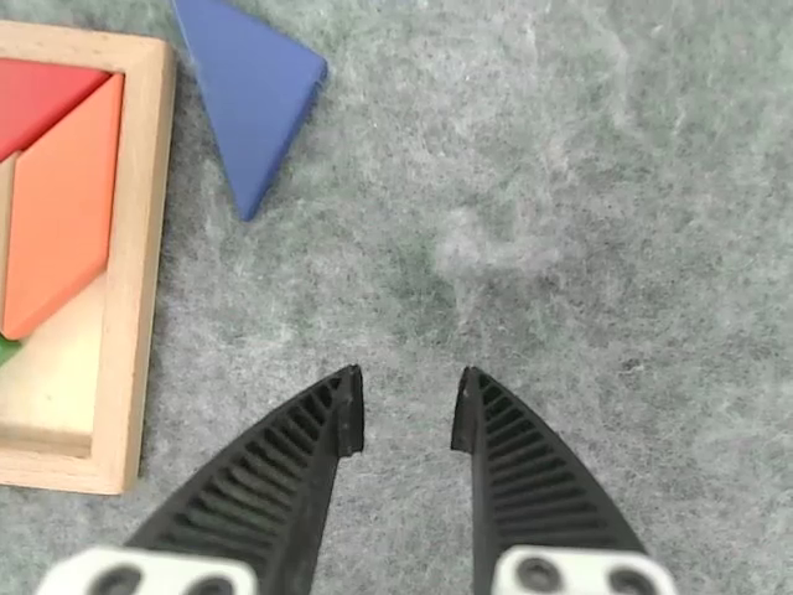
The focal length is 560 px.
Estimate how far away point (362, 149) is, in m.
0.157
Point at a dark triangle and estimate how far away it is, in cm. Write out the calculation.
Location: (248, 86)
Endpoints: (206, 111), (326, 72)
Span in the image = √((326 - 206)² + (111 - 72)²) = 126 px
Physical span ≈ 3.4 cm
Depth = focal length · physical span / span in the image = 560 · 3.4 / 126 = 15.1 cm
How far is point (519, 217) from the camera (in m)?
0.157
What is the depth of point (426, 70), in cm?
15.6
